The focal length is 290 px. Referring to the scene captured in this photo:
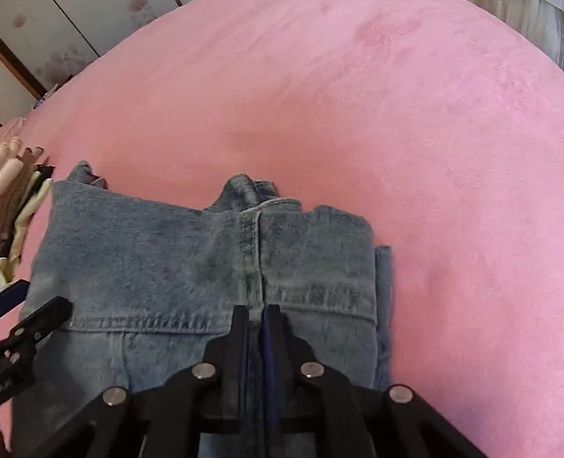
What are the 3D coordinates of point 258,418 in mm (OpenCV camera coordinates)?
(-8, 76, 98)

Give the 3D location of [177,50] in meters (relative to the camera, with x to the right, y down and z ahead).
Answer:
(-0.214, -0.388, 0.505)

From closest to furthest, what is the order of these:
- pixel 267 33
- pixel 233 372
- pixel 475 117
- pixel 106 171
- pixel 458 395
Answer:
pixel 233 372 < pixel 458 395 < pixel 475 117 < pixel 106 171 < pixel 267 33

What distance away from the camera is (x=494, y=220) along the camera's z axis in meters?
0.141

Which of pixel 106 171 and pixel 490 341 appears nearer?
pixel 490 341

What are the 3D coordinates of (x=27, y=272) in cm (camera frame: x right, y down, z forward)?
(-37.4, 6.2, 30.0)

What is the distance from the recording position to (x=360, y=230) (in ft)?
0.472

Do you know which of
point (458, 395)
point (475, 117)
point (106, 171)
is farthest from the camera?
point (106, 171)

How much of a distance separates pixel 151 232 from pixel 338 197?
12.1 centimetres

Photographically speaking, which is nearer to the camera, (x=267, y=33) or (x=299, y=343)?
(x=299, y=343)

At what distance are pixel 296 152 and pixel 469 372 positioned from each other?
0.616 feet

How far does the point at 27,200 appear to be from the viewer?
14.60 inches

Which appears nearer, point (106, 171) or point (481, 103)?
point (481, 103)

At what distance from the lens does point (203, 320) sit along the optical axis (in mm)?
133

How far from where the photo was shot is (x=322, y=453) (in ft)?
0.165

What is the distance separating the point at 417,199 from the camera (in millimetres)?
165

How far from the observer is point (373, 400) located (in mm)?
67

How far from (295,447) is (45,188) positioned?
0.552 meters

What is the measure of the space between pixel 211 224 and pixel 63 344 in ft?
0.417

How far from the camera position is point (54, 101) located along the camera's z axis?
912 mm

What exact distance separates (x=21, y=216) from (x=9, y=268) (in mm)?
99

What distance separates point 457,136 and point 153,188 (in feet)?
0.876

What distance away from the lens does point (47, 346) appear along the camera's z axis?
5.24 inches
